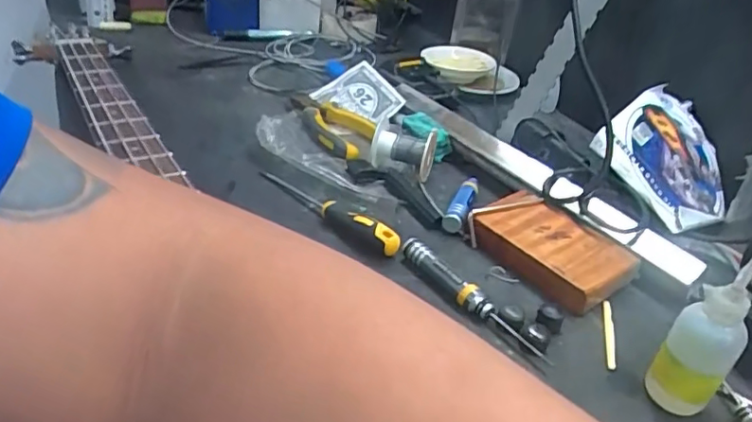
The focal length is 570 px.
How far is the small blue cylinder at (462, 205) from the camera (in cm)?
52.3
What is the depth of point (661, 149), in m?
0.53
